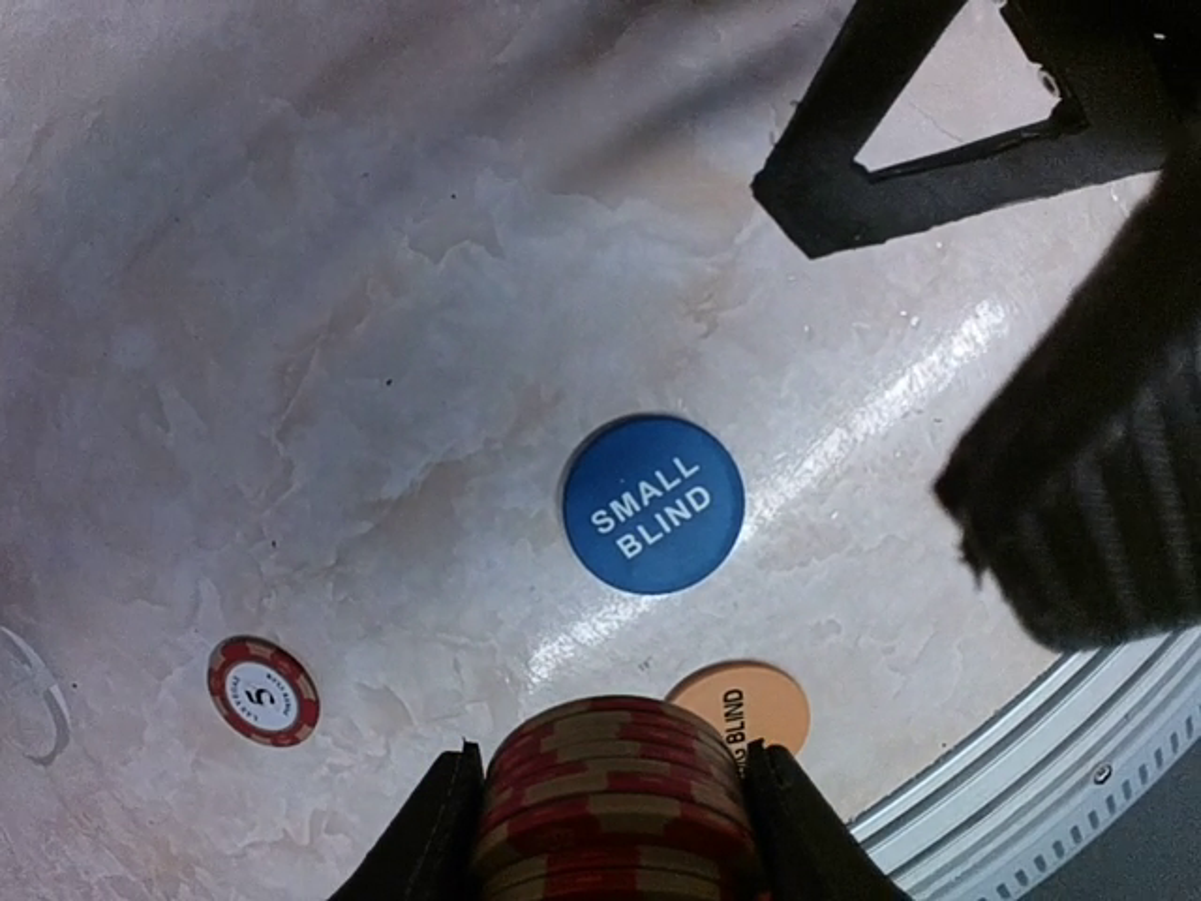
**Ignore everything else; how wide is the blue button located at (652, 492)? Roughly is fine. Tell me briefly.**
Around 5 cm across.

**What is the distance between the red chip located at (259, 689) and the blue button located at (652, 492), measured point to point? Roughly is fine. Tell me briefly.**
My estimate is 14 cm.

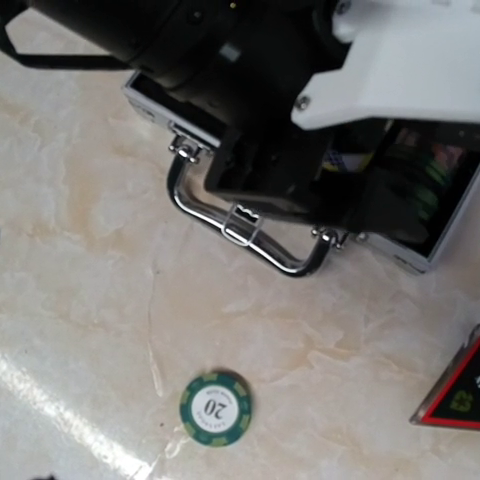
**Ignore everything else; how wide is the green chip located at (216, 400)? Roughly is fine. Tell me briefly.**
Around 4 cm across.

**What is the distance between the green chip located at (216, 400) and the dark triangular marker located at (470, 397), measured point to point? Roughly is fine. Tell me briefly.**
My estimate is 14 cm.

